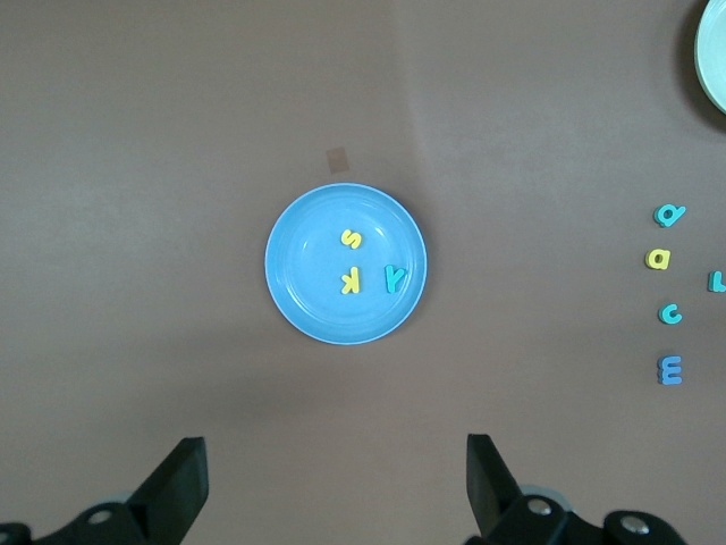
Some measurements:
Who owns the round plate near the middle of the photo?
Can't tell from the photo.
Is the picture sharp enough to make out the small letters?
Yes, they're fairly clear.
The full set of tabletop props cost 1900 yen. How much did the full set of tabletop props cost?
The full set of tabletop props cost 1900 yen.
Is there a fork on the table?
No, there isn't.
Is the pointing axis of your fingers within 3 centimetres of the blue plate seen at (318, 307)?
No
